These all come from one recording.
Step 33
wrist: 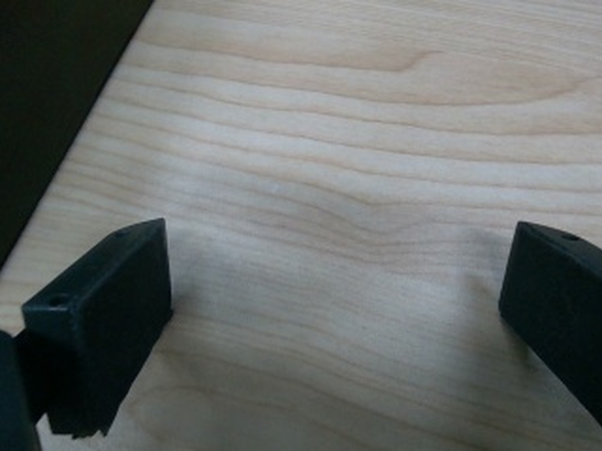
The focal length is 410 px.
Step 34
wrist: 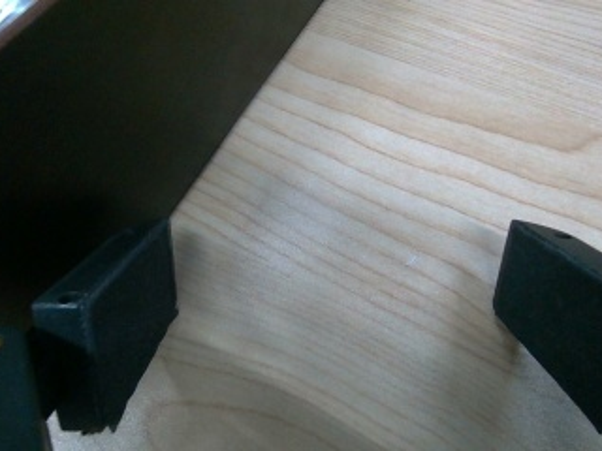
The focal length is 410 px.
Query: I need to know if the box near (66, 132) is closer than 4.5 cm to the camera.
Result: No.
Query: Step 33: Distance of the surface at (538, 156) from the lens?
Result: Approx. 12.1 cm.
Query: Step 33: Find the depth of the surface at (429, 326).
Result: Approx. 9.8 cm.
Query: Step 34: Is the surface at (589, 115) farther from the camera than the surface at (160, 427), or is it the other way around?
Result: The surface at (589, 115).
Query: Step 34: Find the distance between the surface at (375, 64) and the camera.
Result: Approx. 14.0 cm.
